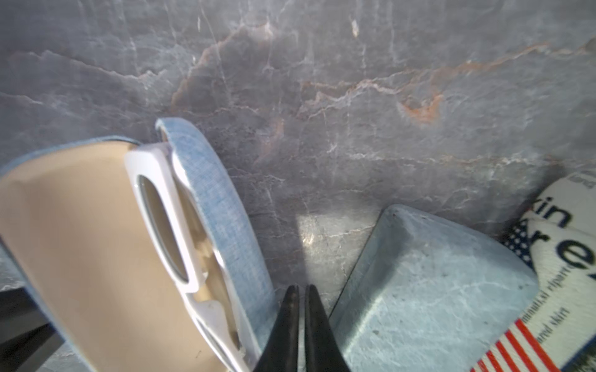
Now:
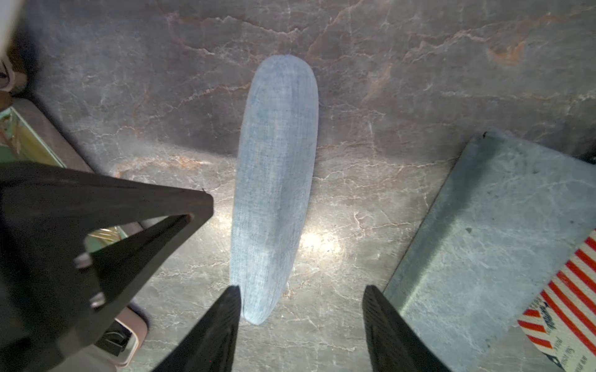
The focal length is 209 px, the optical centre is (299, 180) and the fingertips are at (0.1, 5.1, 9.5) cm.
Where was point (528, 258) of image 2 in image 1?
[442, 356]
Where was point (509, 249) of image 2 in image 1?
[421, 349]
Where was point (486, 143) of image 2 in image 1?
[394, 231]
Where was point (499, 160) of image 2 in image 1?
[404, 262]
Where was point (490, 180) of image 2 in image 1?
[395, 283]
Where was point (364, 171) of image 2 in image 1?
[269, 243]
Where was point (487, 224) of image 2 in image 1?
[395, 326]
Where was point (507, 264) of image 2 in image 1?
[420, 362]
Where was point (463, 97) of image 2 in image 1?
[375, 160]
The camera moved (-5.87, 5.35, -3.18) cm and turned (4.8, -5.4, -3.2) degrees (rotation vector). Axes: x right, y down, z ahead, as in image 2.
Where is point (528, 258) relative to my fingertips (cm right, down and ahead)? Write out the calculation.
In image 1: (442, 356)
Lens distortion: small
With the camera's turn undone = (442, 356) rotated by (-4.8, 5.4, 3.2) degrees = (475, 414)
Shift in y = 414 - 258 = 156 px
Pixels from centre = 414 - 180 = 234 px
Depth = (focal length × move down - pixels from centre × move ahead) / shift = (209 × 5.35 - 234 × (-3.18)) / 156 = (1118.15 - (-744.12)) / 156 = 1862.27 / 156 = 11.9 cm
Right of the camera ≈ 13.1 cm
Down from the camera ≈ 4.1 cm
From the fingertips = (right, down, depth) - fingertips = (13.1, 4.1, 11.9) - (0.1, 5.1, 9.5) = (13.0, -1.0, 2.4) cm
Would the fingertips close on that exact spot? no
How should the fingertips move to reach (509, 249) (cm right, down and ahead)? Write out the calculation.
In image 1: (421, 349)
Lens distortion: small
With the camera's turn undone = (421, 349) rotated by (-4.8, 5.4, 3.2) degrees = (449, 401)
Shift in y = 401 - 249 = 152 px
Pixels from centre = 401 - 180 = 221 px
Depth = (focal length × move down - pixels from centre × move ahead) / shift = (209 × 5.35 - 221 × (-3.18)) / 152 = (1118.15 - (-702.78)) / 152 = 1820.93 / 152 = 12.0 cm
Right of the camera ≈ 12.1 cm
Down from the camera ≈ 3.7 cm
From the fingertips = (right, down, depth) - fingertips = (12.1, 3.7, 12.0) - (0.1, 5.1, 9.5) = (12.0, -1.4, 2.5) cm
Would the fingertips close on that exact spot? no
